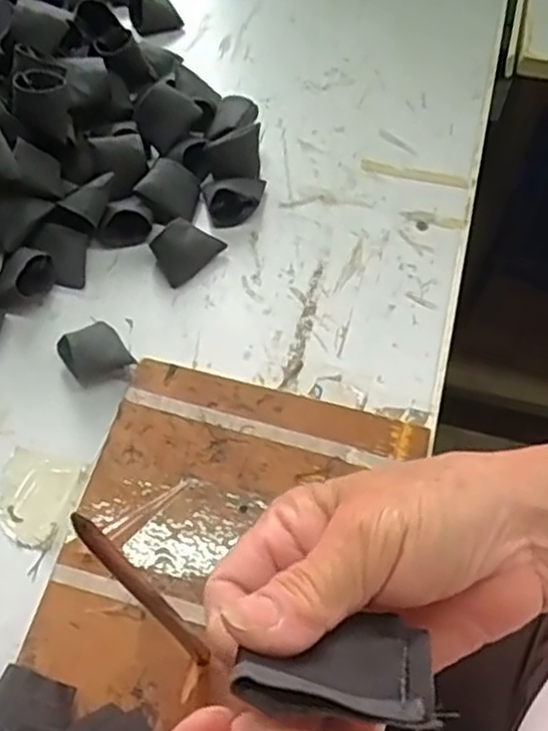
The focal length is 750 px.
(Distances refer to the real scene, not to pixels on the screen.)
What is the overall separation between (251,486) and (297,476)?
2.7 centimetres

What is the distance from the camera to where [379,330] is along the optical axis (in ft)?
1.566

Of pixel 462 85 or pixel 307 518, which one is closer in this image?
pixel 307 518

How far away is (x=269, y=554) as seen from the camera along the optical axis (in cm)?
24.0

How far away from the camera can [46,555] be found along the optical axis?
0.405 m

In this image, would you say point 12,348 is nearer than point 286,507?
No

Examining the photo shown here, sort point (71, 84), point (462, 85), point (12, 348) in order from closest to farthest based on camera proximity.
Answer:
point (12, 348)
point (71, 84)
point (462, 85)

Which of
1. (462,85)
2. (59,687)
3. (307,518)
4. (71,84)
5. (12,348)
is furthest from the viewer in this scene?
(462,85)

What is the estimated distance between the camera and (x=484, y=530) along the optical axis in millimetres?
226

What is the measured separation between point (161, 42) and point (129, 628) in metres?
0.465

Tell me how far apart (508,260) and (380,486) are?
774 millimetres

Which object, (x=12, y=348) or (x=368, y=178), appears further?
(x=368, y=178)

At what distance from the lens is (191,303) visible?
482mm

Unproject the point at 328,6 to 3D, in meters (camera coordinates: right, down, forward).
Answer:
(0.046, -0.301, 0.630)

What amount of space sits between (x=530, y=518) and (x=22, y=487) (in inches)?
11.62

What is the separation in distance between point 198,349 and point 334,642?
274mm

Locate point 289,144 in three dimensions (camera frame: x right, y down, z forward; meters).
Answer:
(0.011, -0.163, 0.552)

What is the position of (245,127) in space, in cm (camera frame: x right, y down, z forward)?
(-2.0, -16.3, 51.1)

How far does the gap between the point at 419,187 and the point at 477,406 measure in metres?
0.710

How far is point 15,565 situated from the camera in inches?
15.86

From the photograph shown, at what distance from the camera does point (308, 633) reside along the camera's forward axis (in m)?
0.211

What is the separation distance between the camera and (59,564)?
0.393 meters

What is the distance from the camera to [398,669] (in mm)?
206
